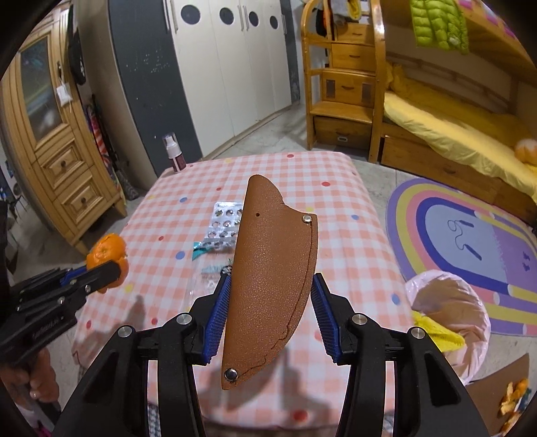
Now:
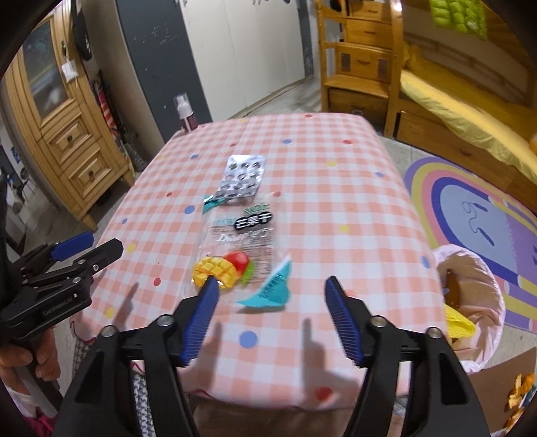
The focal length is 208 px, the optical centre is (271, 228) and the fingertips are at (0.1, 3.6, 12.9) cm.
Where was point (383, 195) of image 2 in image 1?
[357, 239]
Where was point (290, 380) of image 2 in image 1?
[271, 405]
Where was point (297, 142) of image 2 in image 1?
[279, 186]
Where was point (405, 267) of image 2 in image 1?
[374, 306]
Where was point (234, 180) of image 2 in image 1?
[220, 227]
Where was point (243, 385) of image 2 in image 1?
[232, 410]
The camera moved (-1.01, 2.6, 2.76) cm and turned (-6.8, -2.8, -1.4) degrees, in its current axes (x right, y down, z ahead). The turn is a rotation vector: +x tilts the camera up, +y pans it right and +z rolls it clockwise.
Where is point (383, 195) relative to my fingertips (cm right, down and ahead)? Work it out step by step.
Same point in image 1: (357, 239)
Lens distortion: too large to triangulate
Depth by eye: about 22.2 cm
Right of the camera: about 13.5 cm
Down from the camera: about -4.0 cm
Offset = (right, down, depth) - fingertips = (13.5, -4.0, 22.2) - (0.1, 3.6, 12.9) = (13.4, -7.6, 9.3) cm
Between the fingers? no
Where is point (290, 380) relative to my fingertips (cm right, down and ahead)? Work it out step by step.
Same point in image 1: (271, 405)
Lens distortion: too large to triangulate
Depth by eye: about 12.3 cm
Right of the camera: about 1.4 cm
Down from the camera: about 11.2 cm
Offset = (right, down, depth) - fingertips = (1.4, 11.2, 12.3) - (0.1, 3.6, 12.9) = (1.3, 7.6, -0.6) cm
Between the fingers? no
